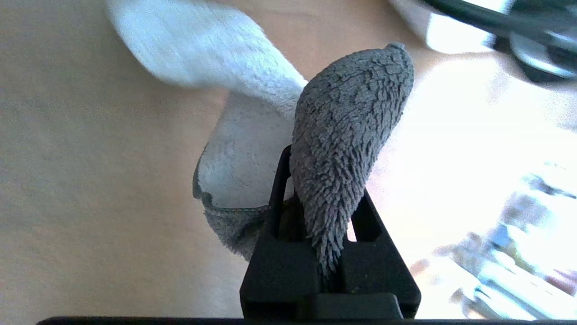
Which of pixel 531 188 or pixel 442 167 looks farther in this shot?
pixel 531 188

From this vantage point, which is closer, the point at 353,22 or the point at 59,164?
the point at 59,164

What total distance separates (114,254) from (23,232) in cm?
7.6

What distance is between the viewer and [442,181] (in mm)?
684

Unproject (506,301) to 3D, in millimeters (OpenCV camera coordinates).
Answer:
(860, 523, 1139)

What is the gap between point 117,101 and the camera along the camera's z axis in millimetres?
247

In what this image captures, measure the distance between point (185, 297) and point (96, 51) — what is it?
11.40 inches

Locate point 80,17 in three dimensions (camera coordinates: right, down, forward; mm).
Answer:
(-153, -111, 214)

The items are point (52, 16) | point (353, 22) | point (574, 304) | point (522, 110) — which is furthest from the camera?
point (574, 304)

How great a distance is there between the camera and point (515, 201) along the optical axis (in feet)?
3.626

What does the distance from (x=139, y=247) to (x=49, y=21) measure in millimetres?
212

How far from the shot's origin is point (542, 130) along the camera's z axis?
1001 mm

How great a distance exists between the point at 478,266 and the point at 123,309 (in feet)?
4.047

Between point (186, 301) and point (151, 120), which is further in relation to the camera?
point (186, 301)

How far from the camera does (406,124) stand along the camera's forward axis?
0.522 m

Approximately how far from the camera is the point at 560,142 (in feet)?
3.920

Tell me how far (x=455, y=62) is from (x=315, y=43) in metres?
0.346

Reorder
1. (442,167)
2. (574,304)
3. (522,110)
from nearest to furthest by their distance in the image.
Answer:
(442,167) → (522,110) → (574,304)

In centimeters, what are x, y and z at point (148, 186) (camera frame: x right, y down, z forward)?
(-13.7, 1.8, 28.9)

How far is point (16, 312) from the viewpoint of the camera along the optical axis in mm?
261

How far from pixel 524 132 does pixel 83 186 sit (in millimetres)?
1129

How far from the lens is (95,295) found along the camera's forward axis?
29.7 centimetres

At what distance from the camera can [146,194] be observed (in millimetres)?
290
